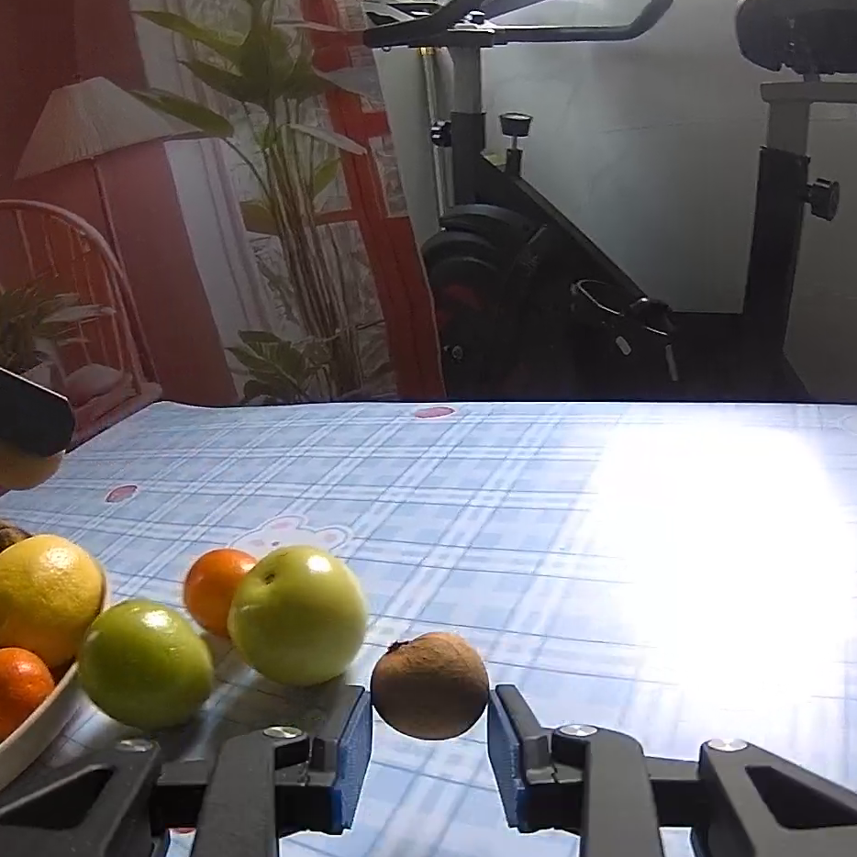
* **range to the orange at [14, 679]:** 21.2 centimetres
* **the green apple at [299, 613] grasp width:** 4.3 centimetres
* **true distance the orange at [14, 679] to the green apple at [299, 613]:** 10.9 centimetres
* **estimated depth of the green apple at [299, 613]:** 21.4 centimetres
